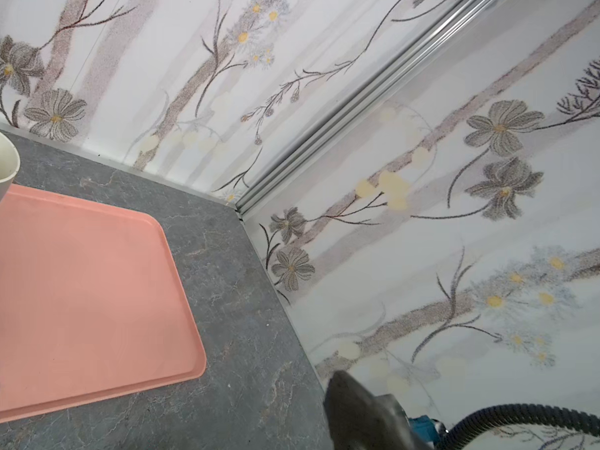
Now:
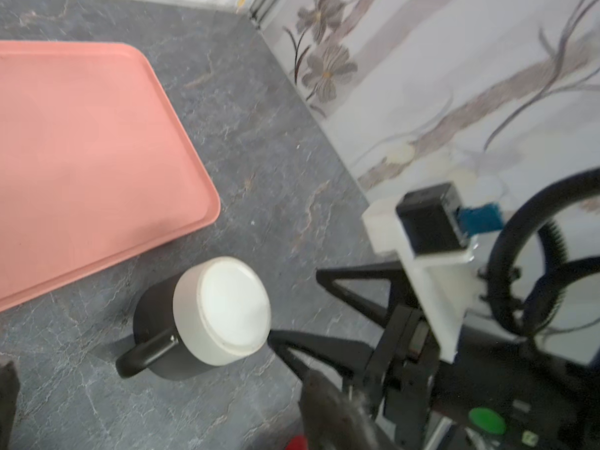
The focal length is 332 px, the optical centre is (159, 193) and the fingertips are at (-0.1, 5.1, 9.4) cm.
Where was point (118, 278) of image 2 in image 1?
[120, 410]
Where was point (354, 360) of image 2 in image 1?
out of view
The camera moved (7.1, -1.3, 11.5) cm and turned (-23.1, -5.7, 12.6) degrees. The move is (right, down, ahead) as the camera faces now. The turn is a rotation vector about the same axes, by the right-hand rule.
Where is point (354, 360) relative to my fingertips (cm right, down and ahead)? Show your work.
In image 1: out of view, so can't triangulate
Depth by eye ≈ 20.8 cm
Right of the camera ≈ 12.2 cm
Down from the camera ≈ 9.8 cm
From the fingertips = (right, down, depth) − fingertips = (12.2, 9.8, 20.8) − (-0.1, 5.1, 9.4) = (12.3, 4.7, 11.4) cm
Would the fingertips close on that exact spot? no
